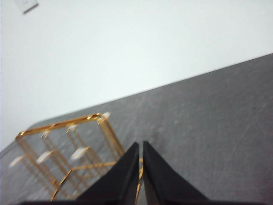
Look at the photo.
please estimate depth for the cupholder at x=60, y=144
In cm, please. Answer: I'd say 69.0 centimetres.
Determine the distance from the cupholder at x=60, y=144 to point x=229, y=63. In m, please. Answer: I get 0.661 metres.
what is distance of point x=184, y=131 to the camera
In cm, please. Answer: I'd estimate 47.3 centimetres.
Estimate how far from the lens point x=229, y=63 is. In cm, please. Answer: 67.4 centimetres.
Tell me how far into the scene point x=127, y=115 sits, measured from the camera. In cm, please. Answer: It's about 67.3 centimetres away.
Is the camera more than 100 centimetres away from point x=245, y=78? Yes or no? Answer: no
